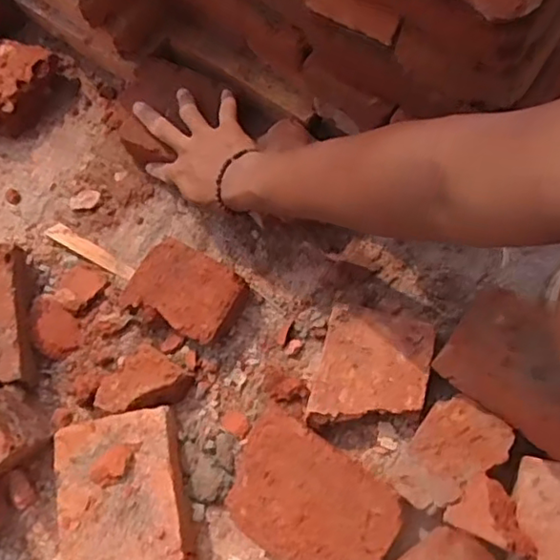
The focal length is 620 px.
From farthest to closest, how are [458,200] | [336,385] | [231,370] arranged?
[231,370] > [336,385] > [458,200]

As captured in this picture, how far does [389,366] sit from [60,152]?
450mm

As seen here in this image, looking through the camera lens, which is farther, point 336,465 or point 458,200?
point 336,465

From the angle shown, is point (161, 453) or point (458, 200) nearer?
point (458, 200)

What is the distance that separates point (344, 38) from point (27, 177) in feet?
1.399

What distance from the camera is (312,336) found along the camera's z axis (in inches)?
24.90

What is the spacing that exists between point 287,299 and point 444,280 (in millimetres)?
161

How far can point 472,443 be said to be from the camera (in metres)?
0.553

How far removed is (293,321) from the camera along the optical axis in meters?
0.645

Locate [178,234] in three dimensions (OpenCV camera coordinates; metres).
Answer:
(-0.109, -0.052, 0.690)

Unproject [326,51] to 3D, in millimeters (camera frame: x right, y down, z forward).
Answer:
(40, -195, 512)

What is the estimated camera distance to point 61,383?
2.161 feet

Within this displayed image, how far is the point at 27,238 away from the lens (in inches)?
27.51

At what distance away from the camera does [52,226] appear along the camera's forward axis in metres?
0.704

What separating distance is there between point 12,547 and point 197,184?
378mm

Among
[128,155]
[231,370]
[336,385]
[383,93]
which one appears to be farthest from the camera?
[128,155]

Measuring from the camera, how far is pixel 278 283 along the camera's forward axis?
2.142ft

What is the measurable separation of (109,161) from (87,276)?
0.139m

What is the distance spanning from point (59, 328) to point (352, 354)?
0.301 meters

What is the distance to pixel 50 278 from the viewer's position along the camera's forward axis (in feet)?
2.242

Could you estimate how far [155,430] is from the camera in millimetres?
596

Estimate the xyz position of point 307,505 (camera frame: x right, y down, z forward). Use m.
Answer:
(0.026, 0.191, 0.557)

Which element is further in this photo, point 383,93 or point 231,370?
point 231,370
